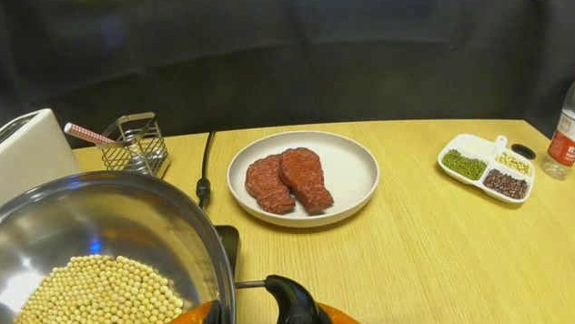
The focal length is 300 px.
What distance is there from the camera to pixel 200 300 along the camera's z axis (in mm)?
168

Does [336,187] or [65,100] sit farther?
[65,100]

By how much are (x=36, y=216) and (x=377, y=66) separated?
0.594m

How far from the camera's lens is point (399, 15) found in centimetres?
47.0

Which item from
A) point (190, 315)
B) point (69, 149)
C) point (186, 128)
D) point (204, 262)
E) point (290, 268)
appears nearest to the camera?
point (190, 315)

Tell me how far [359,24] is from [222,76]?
287 mm

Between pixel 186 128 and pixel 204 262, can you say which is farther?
pixel 186 128

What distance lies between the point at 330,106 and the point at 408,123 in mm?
167

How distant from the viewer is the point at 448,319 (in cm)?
20.5

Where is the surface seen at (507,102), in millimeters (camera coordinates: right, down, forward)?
(549, -179, 562)

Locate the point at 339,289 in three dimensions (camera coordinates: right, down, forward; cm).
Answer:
(5.3, 13.9, 25.6)

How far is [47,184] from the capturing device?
20.0cm

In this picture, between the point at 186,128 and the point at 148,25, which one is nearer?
the point at 148,25

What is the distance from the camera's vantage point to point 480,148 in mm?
432

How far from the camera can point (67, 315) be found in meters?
0.151

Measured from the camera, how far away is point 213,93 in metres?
0.556

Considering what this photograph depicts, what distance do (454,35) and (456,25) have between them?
2.9 centimetres

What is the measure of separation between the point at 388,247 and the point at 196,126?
1.532ft

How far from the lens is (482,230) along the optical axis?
0.972ft

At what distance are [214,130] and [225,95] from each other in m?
0.084

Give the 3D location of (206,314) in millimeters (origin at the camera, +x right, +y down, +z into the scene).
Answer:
(-36, 79, 113)

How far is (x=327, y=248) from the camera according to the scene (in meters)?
0.306

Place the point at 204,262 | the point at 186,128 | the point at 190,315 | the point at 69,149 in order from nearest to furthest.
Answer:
the point at 190,315
the point at 204,262
the point at 69,149
the point at 186,128
